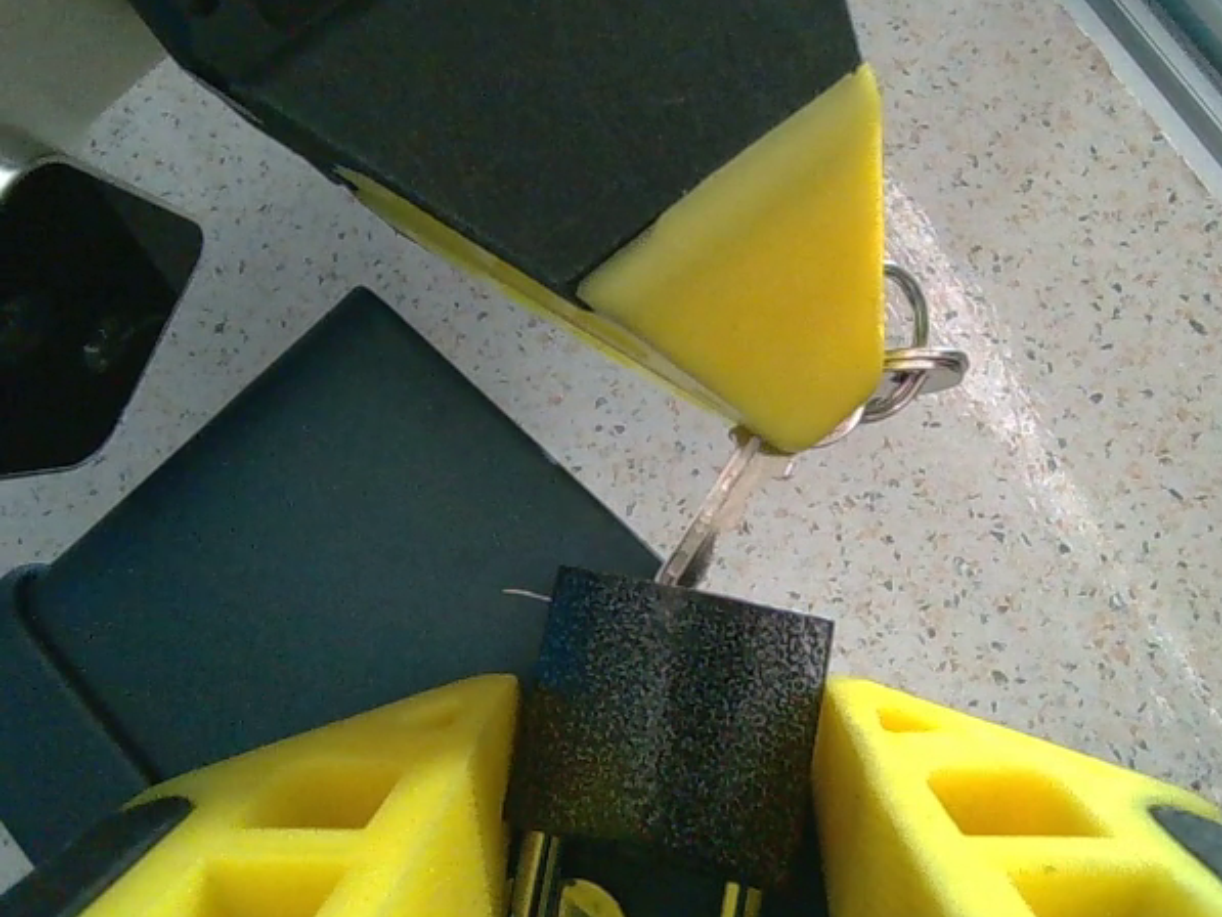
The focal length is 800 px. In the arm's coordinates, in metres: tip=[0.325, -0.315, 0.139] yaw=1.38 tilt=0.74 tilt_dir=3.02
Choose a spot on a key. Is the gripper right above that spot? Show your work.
Key: at (715, 522)
Going straight down, the gripper lands at: (665, 725)
Gap right in the image ≈ 0.006 m
Gap up in the image ≈ 0.023 m
Image right, in the arm's axes = (cos(yaw), sin(yaw)) = (cos(1.38), sin(1.38)) = (0.190, 0.982)
Image up, in the arm's axes = (-sin(yaw), cos(yaw)) = (-0.982, 0.190)
Move = gap right × image right + gap up × image up = 0.006 × (0.190, 0.982) + 0.023 × (-0.982, 0.190) = (-0.021, 0.010) m
Target = tip + move = (0.325, -0.315) + (-0.021, 0.010) = (0.304, -0.305) m
Distance to move = √((-0.021)² + 0.010²) = 0.023 m
Lined up (within 0.02 m)? 0.023 ≥ 0.02, so no
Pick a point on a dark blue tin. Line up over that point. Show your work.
Dark blue tin: at (289, 559)
Going straight down, the gripper lands at: (665, 725)
Gap right in the image ≈ -0.050 m
Gap up in the image ≈ 0.020 m
Image right, in the arm's axes = (cos(yaw), sin(yaw)) = (cos(1.38), sin(1.38)) = (0.190, 0.982)
Image up, in the arm's axes = (-sin(yaw), cos(yaw)) = (-0.982, 0.190)
Move = gap right × image right + gap up × image up = -0.050 × (0.190, 0.982) + 0.020 × (-0.982, 0.190) = (-0.029, -0.045) m
Target = tip + move = (0.325, -0.315) + (-0.029, -0.045) = (0.296, -0.360) m
Distance to move = √((-0.029)² + (-0.045)²) = 0.054 m
Lined up already (within 0.02 m)? 0.054 ≥ 0.02, so no
